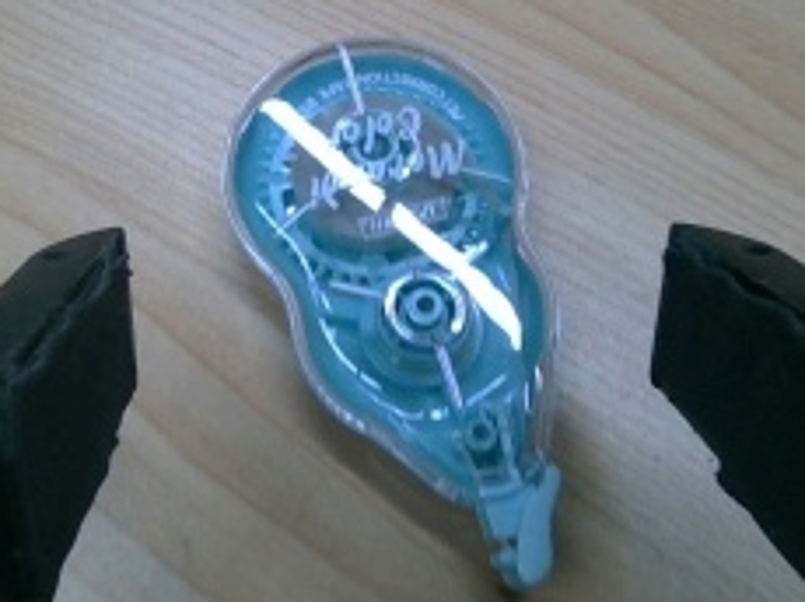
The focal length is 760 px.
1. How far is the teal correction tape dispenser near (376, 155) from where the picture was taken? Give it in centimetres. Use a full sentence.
From where the picture was taken, the teal correction tape dispenser near (376, 155) is about 12.6cm away.
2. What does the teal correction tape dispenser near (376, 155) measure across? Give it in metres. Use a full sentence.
Side to side, the width of the teal correction tape dispenser near (376, 155) is about 0.040m.
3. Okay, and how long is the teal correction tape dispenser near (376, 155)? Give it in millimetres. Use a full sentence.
A ruler laid along the teal correction tape dispenser near (376, 155) would read about 89mm.
